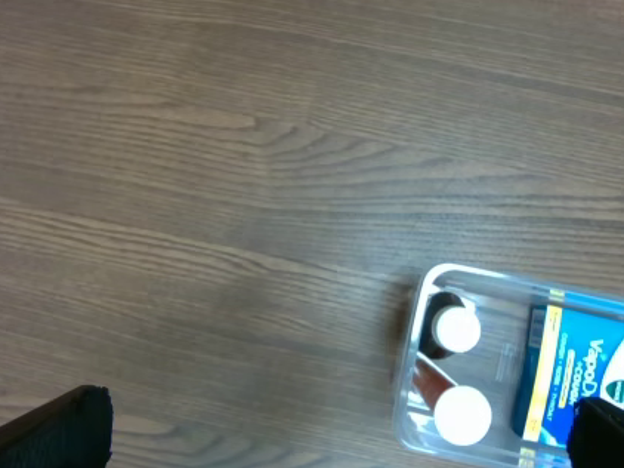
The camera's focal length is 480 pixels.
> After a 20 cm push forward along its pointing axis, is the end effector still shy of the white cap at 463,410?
no
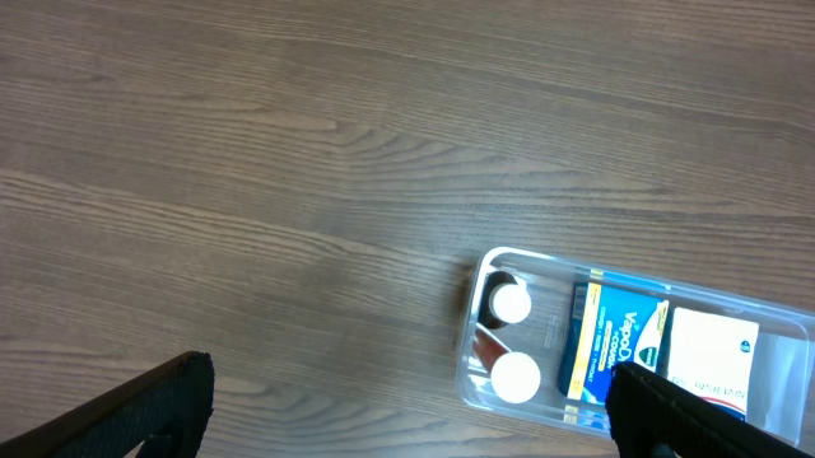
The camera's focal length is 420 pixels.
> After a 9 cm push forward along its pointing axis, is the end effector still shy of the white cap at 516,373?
yes
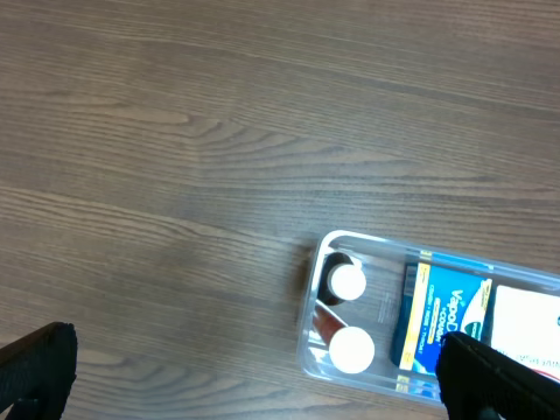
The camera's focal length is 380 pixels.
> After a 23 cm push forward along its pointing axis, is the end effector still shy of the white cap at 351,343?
no
